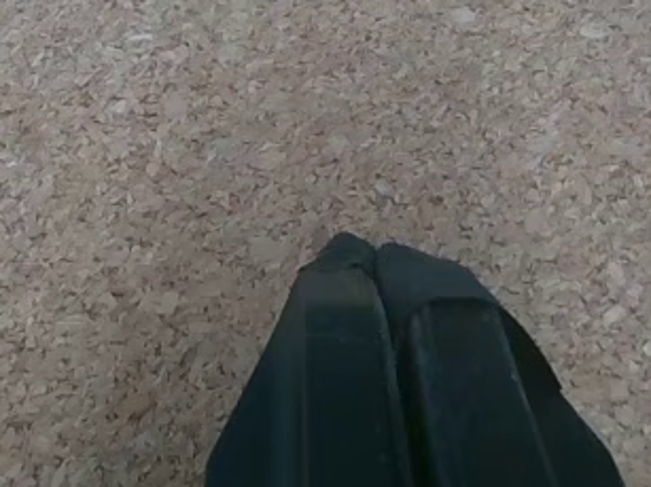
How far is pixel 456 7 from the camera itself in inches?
5.05

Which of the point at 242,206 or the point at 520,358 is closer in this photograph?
the point at 520,358

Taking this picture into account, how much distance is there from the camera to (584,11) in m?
0.126

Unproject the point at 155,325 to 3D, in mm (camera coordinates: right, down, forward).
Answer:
(-22, 10, 108)

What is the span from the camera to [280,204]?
0.114 m

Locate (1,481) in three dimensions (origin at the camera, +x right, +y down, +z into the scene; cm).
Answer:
(-3.9, 2.9, 10.0)

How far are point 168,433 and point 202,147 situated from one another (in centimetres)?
4.1

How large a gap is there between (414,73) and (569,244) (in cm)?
3.4

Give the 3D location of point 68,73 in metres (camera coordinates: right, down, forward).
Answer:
(-0.040, -0.026, 0.126)

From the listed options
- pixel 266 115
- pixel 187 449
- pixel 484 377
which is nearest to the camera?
pixel 484 377

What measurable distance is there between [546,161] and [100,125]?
64mm

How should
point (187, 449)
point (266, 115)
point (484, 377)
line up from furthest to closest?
1. point (266, 115)
2. point (187, 449)
3. point (484, 377)

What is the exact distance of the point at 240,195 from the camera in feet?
0.378

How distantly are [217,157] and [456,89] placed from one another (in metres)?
0.036

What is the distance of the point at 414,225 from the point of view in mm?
112

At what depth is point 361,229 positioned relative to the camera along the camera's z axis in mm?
112

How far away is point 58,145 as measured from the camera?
0.395 ft

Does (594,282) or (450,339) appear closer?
(450,339)

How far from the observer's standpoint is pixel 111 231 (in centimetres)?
11.4

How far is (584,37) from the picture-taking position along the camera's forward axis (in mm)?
124

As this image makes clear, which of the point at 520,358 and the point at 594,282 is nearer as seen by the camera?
the point at 520,358

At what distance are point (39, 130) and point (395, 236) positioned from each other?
0.055m

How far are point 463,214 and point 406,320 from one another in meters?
0.037
